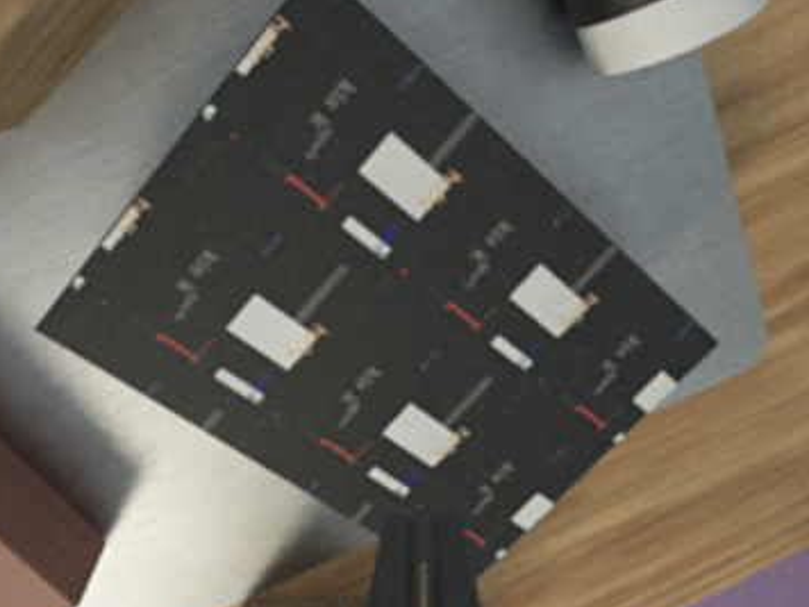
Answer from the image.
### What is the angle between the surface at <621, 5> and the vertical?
39 degrees

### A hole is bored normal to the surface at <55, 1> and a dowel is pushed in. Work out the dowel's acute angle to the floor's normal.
90 degrees

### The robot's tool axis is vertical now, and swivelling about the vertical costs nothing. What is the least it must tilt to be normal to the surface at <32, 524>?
90 degrees

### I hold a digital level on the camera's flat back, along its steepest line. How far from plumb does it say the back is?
67 degrees

